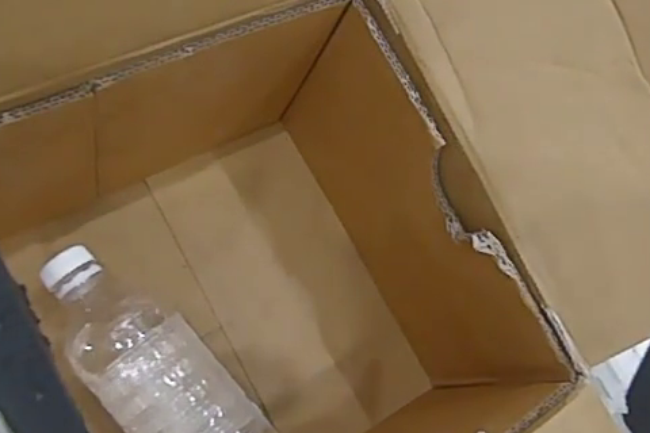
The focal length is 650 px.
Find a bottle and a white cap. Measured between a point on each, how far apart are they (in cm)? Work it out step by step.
Bottle: pixel (195, 425), depth ≈ 37.9 cm
White cap: pixel (75, 256), depth ≈ 36.6 cm
Gap in the image plane ≈ 11.9 cm
Depth gap = 37.9 - 36.6 = 1.3 cm
Total distance = sqrt(gap in the image plane^2 + depth gap^2) = sqrt(11.9^2 + 1.3^2) = 12.0 cm
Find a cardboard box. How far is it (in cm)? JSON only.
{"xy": [38, 8], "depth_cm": 23.2}
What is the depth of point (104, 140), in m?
0.33
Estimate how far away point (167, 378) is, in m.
0.38
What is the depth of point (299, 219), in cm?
46.2
